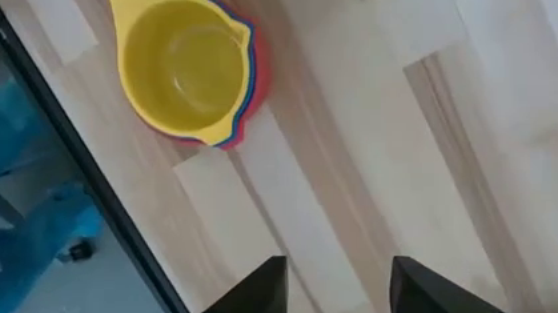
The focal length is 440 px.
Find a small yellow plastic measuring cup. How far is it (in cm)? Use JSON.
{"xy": [187, 68], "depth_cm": 27.7}
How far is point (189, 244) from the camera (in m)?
0.334
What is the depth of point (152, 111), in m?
0.248
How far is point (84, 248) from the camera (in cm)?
123.2
